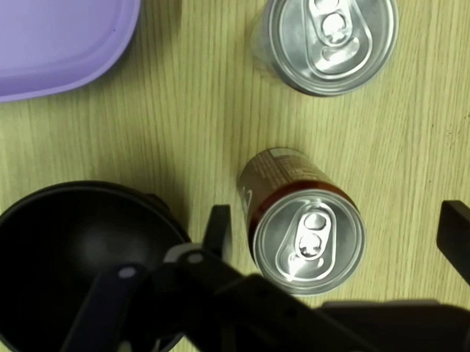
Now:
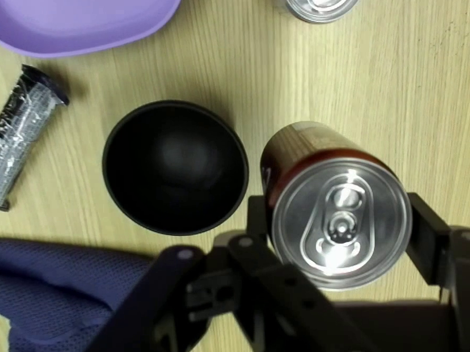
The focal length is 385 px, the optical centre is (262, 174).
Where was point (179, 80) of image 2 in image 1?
[118, 149]
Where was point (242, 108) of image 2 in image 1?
[202, 193]
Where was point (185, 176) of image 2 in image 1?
hidden
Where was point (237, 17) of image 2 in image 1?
[205, 75]
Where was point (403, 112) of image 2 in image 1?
[409, 211]
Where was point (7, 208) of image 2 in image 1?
out of view
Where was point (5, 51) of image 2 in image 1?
out of view
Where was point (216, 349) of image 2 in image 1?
out of view
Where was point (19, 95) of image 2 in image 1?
out of view
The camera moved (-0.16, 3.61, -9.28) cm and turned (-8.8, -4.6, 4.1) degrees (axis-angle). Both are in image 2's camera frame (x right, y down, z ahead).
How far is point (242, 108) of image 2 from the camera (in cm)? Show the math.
In image 1: (202, 193)
Lens distortion: small
Corrected for the turn = (202, 193) rotated by (8.8, 4.6, -4.1) degrees = (233, 137)
Disparity in y = 137 − 108 = 29 px
Pixels from centre = 137 − 174 = -37 px
Depth = (focal length × move down − pixels from centre × move ahead) ÷ disparity = (385 × 3.61 − (-37) × (-9.28)) ÷ 29 = (1389.85 − 343.36) ÷ 29 = 1046.49 ÷ 29 = 36.1 cm
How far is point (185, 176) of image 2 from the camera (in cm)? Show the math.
In image 1: hidden, so can't triangulate
Depth ≈ 37.5 cm
